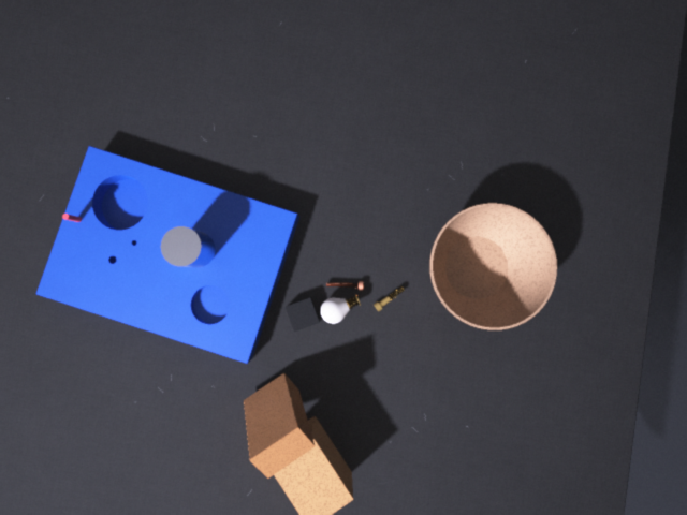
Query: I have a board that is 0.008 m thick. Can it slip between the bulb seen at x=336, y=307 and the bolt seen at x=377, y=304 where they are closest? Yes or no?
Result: Yes
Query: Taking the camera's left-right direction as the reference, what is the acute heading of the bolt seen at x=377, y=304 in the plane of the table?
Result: ~36 deg
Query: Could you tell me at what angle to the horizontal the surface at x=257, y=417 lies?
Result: ~62 deg
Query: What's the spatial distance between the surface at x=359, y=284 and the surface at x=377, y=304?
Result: ~0.026 m
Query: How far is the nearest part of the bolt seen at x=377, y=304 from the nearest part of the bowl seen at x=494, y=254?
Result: ~0.035 m
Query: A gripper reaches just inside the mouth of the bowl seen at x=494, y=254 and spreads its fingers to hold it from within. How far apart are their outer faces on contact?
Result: ~0.109 m
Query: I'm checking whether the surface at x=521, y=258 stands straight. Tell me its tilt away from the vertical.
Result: ~31 deg
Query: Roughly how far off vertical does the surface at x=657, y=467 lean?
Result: ~0 deg
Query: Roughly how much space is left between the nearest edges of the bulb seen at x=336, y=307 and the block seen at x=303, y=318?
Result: ~0.004 m
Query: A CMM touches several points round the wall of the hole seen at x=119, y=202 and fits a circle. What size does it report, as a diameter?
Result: ~0.054 m
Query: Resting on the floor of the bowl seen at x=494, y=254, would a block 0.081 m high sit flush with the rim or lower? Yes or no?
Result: No
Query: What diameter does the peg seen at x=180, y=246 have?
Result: ~0.035 m
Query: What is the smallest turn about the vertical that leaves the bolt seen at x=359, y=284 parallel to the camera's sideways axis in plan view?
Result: ~2 deg
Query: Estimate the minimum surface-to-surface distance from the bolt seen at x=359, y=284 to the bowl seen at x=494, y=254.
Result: ~0.069 m
